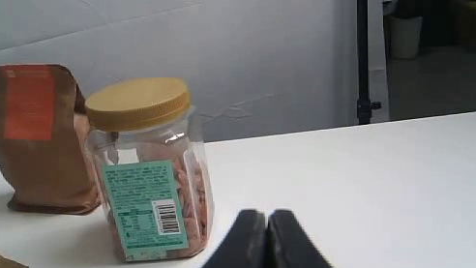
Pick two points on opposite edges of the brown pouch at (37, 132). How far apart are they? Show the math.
Real size ~ 18.4 cm
Endpoints: (28, 65), (48, 211)
Size in pixels = sqrt((48 - 28)**2 + (211 - 65)**2) = 147 px
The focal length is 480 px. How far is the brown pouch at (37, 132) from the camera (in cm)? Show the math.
Depth = focal length * real size / size in pixels = 480 * 18.4 / 147 = 60.1 cm
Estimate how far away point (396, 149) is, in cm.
63.2
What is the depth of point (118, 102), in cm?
43.3
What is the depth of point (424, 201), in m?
0.52
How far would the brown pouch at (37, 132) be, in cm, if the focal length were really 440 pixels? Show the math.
Depth = focal length * real size / size in pixels = 440 * 18.4 / 147 = 55.1 cm
